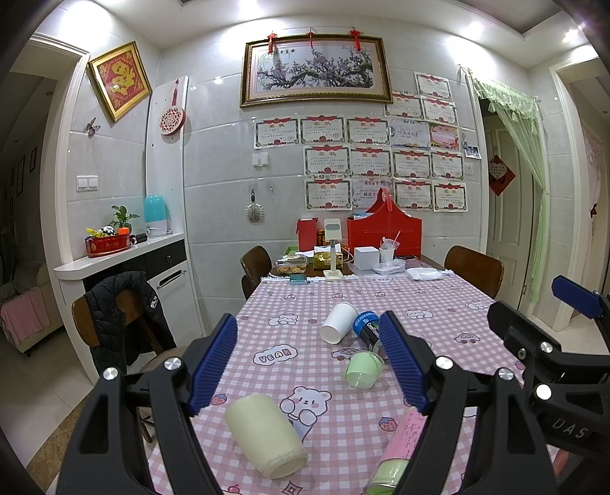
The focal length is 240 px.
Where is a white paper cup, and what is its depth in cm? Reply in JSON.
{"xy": [337, 323], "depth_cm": 50.2}
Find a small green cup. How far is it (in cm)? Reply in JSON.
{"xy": [365, 366], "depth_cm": 35.1}
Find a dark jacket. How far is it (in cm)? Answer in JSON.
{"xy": [121, 344], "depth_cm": 66.5}
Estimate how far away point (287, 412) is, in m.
0.32
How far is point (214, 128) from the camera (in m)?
1.32
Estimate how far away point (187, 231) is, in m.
1.48
